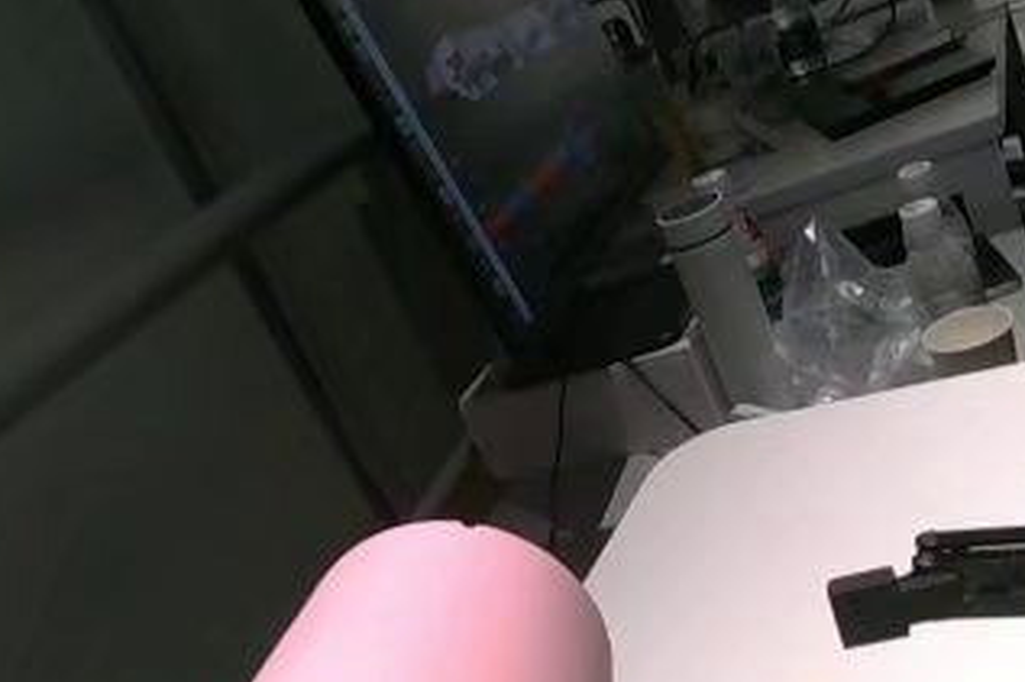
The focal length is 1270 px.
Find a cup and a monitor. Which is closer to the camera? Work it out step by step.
Cup: at (978, 334), depth ≈ 102.3 cm
Monitor: at (454, 17), depth ≈ 114.0 cm
Depths: 102.3 < 114.0
Closer to the camera: cup
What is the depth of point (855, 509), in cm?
67.9
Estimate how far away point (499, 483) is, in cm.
136.1
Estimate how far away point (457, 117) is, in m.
1.073
